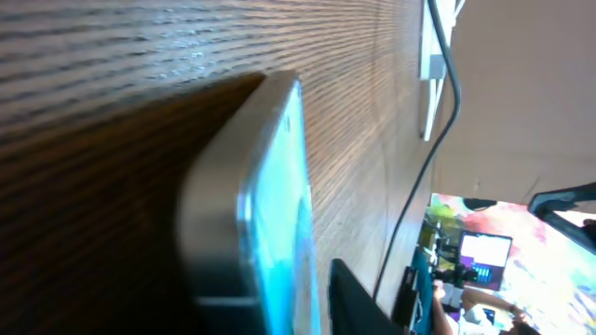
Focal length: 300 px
How far apart are the jaw tips and the phone at (275, 214)?
2 inches

